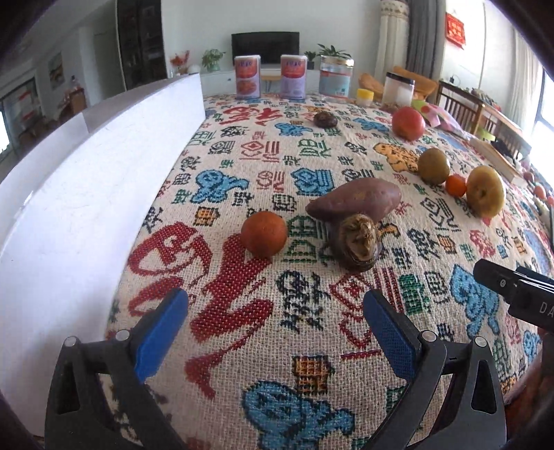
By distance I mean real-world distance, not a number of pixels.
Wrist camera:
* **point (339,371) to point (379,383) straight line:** 3 centimeters.
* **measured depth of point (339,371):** 10 centimeters.
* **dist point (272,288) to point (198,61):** 321 centimeters.
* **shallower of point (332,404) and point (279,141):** Point (332,404).
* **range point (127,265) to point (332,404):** 18 centimeters.
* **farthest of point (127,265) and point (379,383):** Point (127,265).
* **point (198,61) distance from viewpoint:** 211 centimeters.
